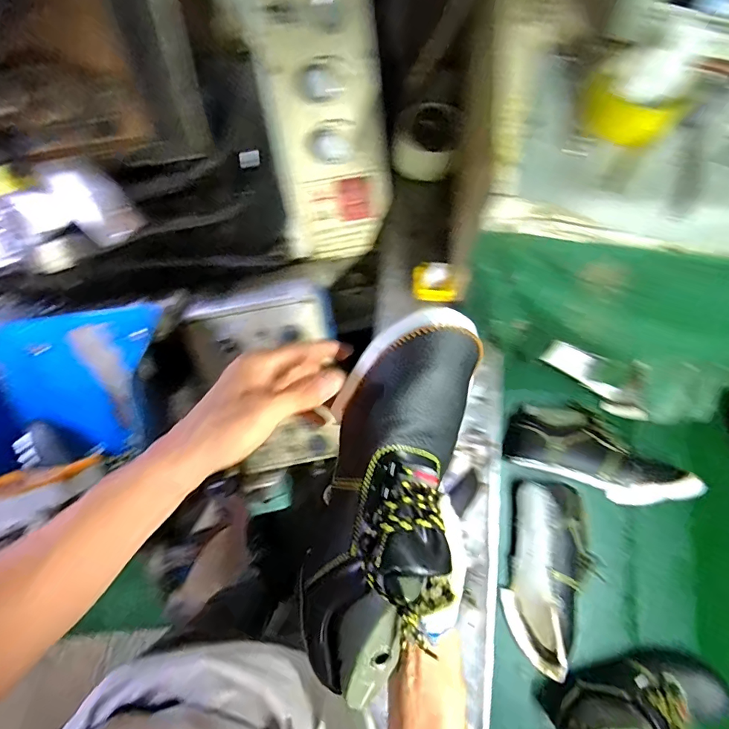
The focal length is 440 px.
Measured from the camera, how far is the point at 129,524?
0.32 meters

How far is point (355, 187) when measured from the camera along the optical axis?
2.908 feet

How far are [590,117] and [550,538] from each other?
604mm

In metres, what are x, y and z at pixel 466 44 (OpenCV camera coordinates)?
(0.174, -0.549, 0.750)

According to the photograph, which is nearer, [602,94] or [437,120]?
[602,94]

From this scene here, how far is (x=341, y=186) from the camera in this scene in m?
0.88

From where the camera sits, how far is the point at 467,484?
699 mm

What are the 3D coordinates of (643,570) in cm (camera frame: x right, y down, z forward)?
(48.6, 35.8, 76.1)

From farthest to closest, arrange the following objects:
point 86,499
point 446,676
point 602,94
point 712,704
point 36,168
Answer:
point 712,704
point 602,94
point 36,168
point 446,676
point 86,499

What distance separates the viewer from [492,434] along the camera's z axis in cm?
77.4

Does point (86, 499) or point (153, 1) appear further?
point (153, 1)

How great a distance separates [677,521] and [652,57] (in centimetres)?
70.6

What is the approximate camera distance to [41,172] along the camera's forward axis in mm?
424

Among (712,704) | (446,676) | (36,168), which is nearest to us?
(446,676)

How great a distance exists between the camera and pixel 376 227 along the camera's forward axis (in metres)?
0.91

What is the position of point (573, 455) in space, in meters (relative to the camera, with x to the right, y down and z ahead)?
(0.353, 0.154, 0.740)

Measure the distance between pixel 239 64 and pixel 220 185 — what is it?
0.19 metres

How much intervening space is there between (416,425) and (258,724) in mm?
322

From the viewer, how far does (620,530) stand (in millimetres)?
782

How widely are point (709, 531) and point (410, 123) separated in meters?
1.08

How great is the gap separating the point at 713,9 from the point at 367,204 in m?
0.56

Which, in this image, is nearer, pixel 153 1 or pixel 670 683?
pixel 153 1

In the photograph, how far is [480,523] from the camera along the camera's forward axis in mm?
738
